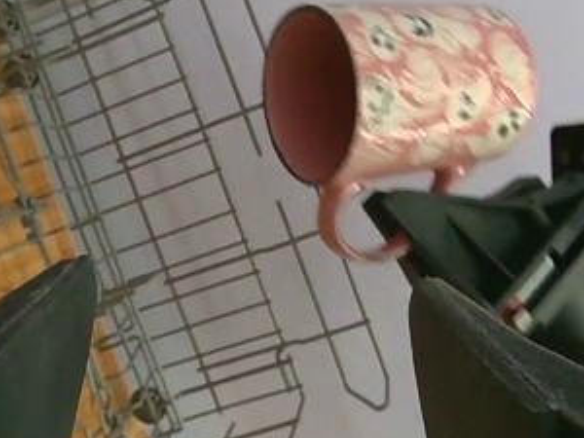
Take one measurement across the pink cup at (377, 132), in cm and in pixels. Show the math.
Physical size ≈ 12.6 cm
Endpoints: (271, 132), (522, 132)
Apparent size = 522 − 271 = 251 px
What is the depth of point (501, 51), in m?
0.372
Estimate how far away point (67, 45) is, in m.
0.696
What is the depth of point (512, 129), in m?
0.379
